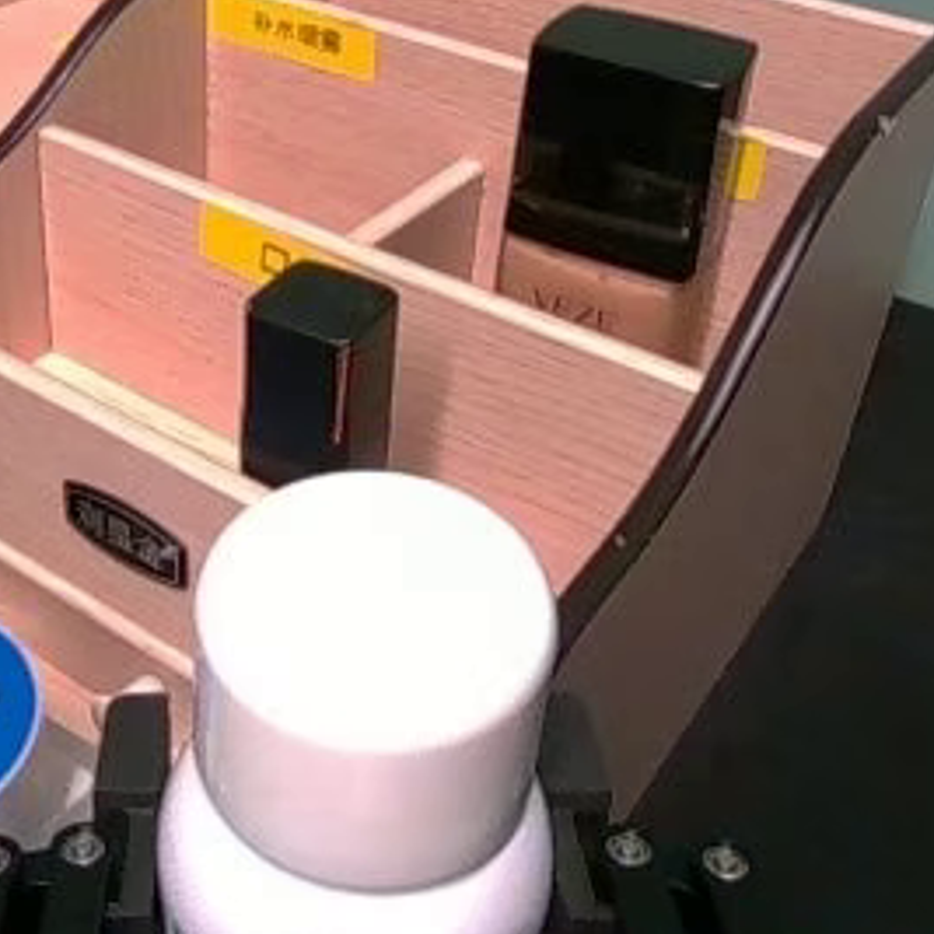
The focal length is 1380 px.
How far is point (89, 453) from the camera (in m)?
0.249
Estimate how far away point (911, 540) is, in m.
0.357
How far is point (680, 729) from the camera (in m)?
0.295
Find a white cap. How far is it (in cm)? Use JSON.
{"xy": [372, 610], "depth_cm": 12.5}
